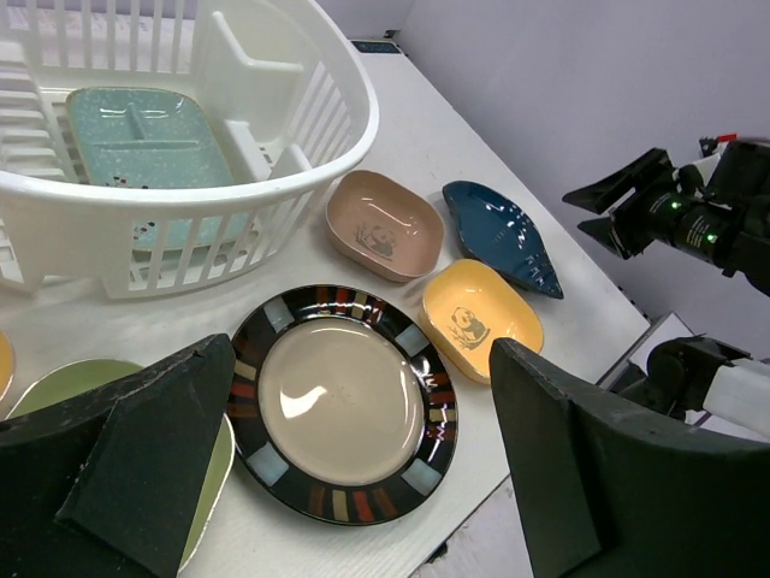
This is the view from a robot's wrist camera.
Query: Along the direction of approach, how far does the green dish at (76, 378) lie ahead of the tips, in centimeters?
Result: about 8.1 centimetres
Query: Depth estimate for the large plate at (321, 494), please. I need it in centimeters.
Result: about 36.7 centimetres
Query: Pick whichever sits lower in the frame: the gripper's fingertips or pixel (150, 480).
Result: pixel (150, 480)
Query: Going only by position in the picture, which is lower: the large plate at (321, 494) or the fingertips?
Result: the large plate at (321, 494)
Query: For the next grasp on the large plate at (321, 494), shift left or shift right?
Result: left
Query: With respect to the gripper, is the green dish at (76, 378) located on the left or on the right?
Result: left
